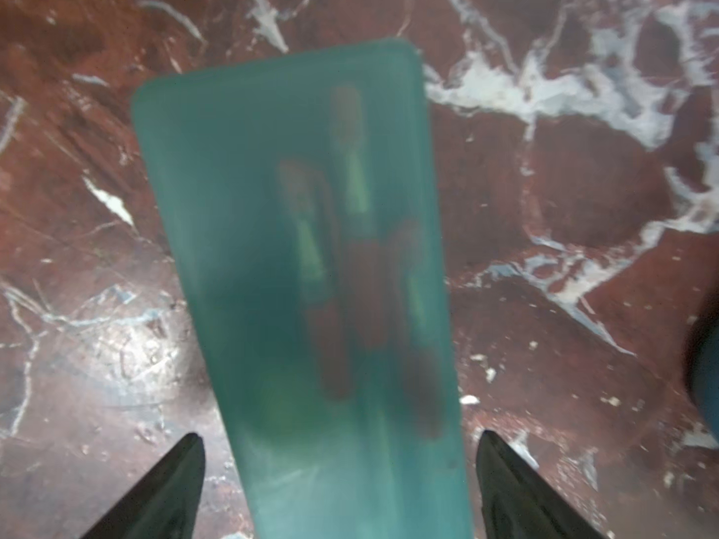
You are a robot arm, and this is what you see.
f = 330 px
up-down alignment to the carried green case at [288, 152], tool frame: up 7 centimetres
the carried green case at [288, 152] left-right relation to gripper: left
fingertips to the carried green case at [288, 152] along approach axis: 2 centimetres
